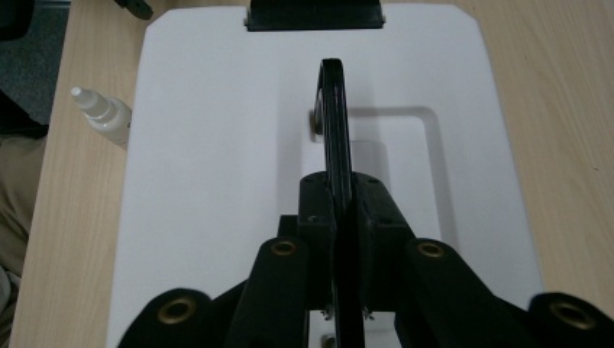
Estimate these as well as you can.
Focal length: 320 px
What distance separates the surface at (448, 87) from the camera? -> 15 cm
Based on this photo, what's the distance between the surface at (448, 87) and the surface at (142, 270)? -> 16 cm
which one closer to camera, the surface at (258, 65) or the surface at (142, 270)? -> the surface at (142, 270)
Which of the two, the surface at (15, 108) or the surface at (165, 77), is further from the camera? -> the surface at (15, 108)
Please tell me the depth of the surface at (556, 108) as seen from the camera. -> 31 cm
